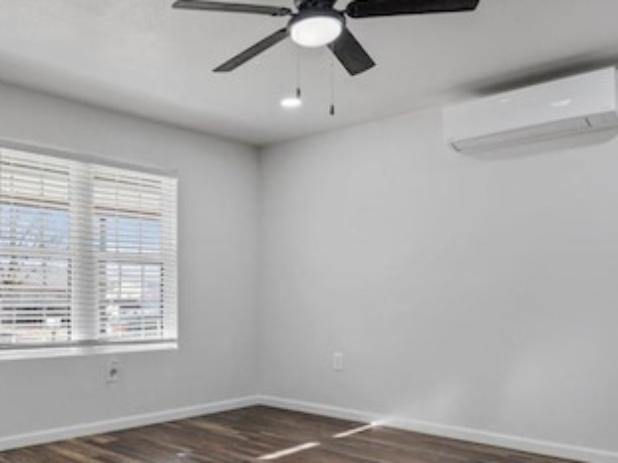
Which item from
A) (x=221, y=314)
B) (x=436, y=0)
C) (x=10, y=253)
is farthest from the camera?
(x=221, y=314)

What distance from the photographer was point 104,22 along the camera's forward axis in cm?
327

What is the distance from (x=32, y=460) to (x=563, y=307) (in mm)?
3725

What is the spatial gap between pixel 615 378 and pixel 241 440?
251cm

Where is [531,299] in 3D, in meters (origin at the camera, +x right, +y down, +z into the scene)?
(1.52, 0.51, 4.56)

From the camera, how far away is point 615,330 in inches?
166

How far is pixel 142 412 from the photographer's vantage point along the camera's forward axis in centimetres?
470

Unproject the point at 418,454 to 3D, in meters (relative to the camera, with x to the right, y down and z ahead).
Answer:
(0.73, 1.55, 4.20)

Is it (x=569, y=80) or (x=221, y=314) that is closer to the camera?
(x=569, y=80)

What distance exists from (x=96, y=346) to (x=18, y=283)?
0.83m

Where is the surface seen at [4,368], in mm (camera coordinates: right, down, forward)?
(-2117, 947, 3767)

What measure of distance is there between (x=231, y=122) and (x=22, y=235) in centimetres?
207

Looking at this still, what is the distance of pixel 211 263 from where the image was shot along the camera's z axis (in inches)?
219

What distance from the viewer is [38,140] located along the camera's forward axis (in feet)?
13.8

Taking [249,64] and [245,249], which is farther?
[245,249]

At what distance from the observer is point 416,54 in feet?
13.1

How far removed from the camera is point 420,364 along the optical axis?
4.96 metres

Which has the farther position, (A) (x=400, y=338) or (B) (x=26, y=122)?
(A) (x=400, y=338)

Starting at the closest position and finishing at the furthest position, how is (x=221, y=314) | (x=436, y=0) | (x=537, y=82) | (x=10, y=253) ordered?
1. (x=436, y=0)
2. (x=10, y=253)
3. (x=537, y=82)
4. (x=221, y=314)

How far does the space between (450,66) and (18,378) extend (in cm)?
360

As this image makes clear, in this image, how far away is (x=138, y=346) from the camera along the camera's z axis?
4.80 m

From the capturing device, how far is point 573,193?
4475mm

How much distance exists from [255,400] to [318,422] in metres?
0.95
